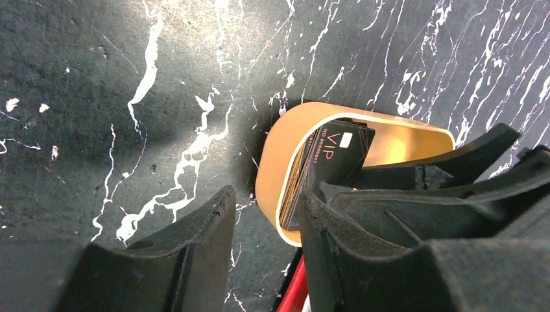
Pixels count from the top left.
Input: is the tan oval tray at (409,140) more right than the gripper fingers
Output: Yes.
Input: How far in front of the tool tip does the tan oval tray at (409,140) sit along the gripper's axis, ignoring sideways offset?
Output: 4.3 in.
